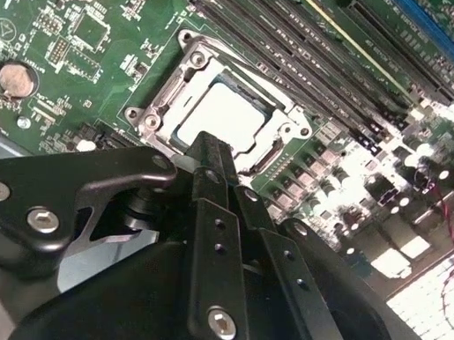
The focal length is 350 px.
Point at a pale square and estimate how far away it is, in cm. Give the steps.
Position in the image: (227, 120)
Edges: (196, 106), (249, 148)
Size in pixels = sqrt((249 - 196)^2 + (148 - 106)^2) = 68 px
Real size: about 4.3 cm
Depth = focal length * real size / size in pixels = 350 * 4.3 / 68 = 22.1 cm
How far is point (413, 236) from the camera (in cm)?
23.0
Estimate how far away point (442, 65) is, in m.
0.207
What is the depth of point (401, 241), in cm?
23.5
